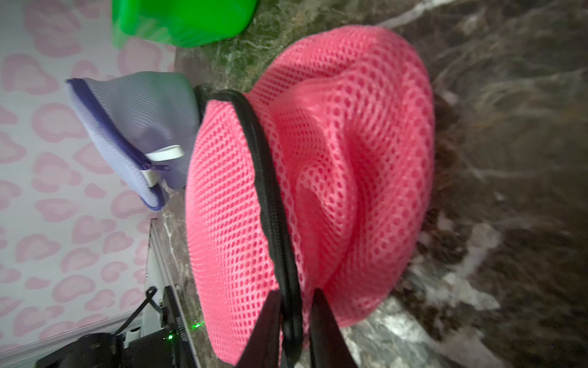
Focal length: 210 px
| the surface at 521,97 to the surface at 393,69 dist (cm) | 4 |
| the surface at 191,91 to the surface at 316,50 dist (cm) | 25 |
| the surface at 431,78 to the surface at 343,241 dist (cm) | 8 |
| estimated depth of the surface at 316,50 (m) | 0.10 |
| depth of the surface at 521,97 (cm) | 7 |
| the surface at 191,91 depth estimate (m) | 0.29 |
